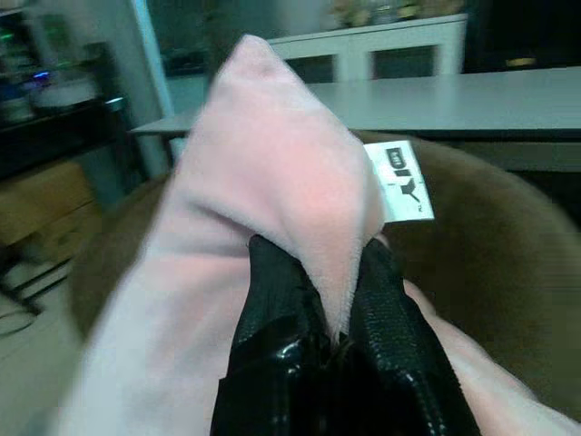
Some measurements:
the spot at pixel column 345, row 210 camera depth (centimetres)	7.3
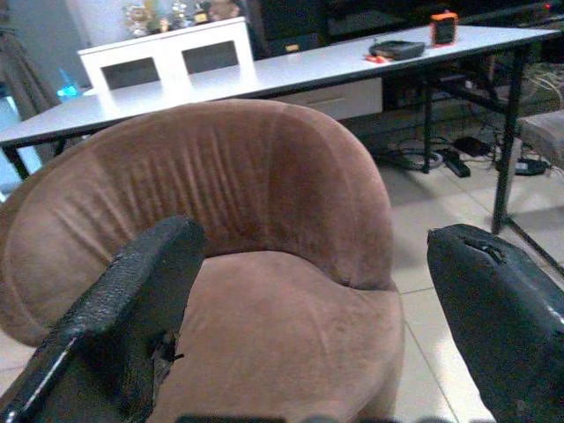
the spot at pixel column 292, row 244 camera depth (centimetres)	85.2
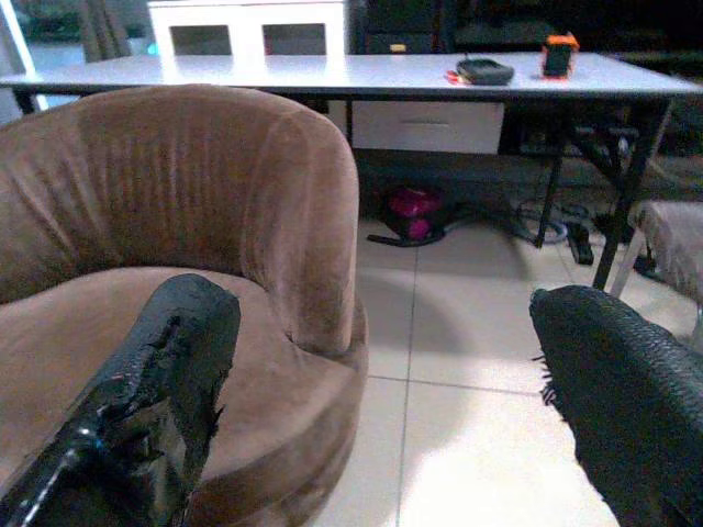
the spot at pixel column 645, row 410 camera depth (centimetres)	6.7
